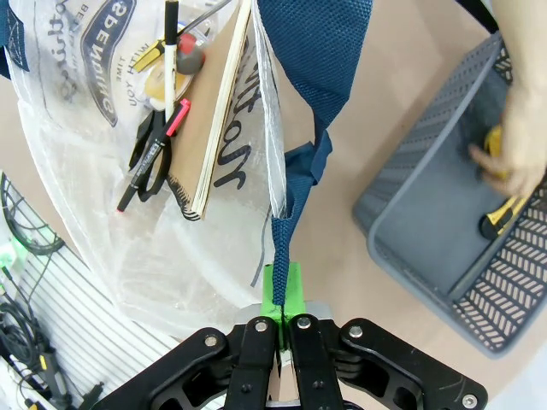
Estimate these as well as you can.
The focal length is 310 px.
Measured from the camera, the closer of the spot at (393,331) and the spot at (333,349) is the spot at (333,349).
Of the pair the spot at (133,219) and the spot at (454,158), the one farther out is the spot at (133,219).
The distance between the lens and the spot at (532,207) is 292 mm.
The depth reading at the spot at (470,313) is 311 mm.
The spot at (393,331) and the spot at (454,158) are 221 mm apart.
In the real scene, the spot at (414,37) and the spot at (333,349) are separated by 384 mm, point to point.
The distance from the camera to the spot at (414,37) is 317 mm.
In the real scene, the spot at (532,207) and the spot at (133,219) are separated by 513 mm, point to point.
